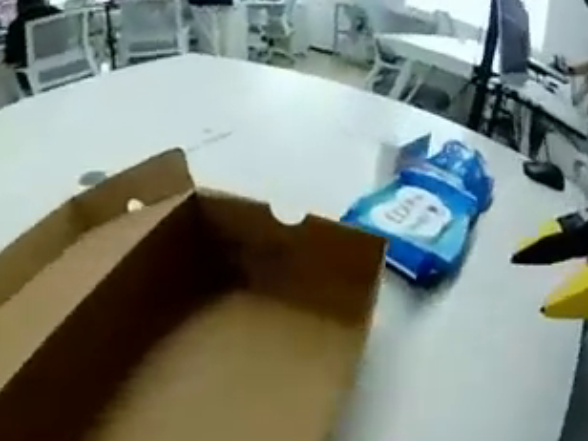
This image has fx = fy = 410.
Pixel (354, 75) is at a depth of 4107mm.
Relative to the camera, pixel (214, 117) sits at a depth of 695mm.
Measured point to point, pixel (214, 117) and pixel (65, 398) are 579mm apart.
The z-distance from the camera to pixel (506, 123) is 2240mm.
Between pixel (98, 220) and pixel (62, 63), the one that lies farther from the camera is pixel (62, 63).
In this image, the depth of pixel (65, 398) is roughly 193mm.
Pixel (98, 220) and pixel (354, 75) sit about 4140mm from each other.
